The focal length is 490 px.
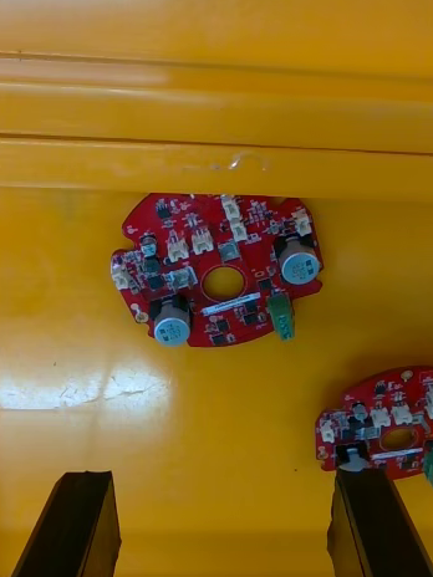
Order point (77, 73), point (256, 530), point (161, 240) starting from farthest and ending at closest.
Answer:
1. point (256, 530)
2. point (161, 240)
3. point (77, 73)

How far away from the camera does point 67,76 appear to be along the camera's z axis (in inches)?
6.62

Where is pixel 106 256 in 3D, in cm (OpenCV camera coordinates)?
(-5.0, -1.5, 22.4)

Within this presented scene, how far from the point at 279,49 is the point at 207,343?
13.8 cm

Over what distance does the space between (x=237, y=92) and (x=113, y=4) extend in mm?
82

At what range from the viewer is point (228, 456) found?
0.282 metres

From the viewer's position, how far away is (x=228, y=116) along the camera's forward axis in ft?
0.454

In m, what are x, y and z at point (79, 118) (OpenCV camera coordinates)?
(-0.040, -0.049, 0.139)

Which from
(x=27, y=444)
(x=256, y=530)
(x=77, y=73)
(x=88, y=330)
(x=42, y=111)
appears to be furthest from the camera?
(x=256, y=530)

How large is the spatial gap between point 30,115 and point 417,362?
217 millimetres

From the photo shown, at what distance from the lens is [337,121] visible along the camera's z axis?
13.9 cm

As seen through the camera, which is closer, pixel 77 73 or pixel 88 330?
pixel 77 73

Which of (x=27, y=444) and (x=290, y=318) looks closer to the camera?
(x=290, y=318)

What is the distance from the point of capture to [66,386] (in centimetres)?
25.7

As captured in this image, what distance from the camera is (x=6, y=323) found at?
240mm

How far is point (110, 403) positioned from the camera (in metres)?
0.263

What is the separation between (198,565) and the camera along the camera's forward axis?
32.3cm

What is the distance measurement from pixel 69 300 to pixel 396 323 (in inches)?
6.34

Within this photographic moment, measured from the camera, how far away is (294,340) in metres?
0.248

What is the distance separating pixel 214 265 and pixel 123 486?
0.505ft

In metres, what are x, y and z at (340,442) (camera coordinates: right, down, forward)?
(0.066, 0.082, 0.265)

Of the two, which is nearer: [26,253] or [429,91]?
[429,91]

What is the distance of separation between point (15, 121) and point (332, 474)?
25.1 cm
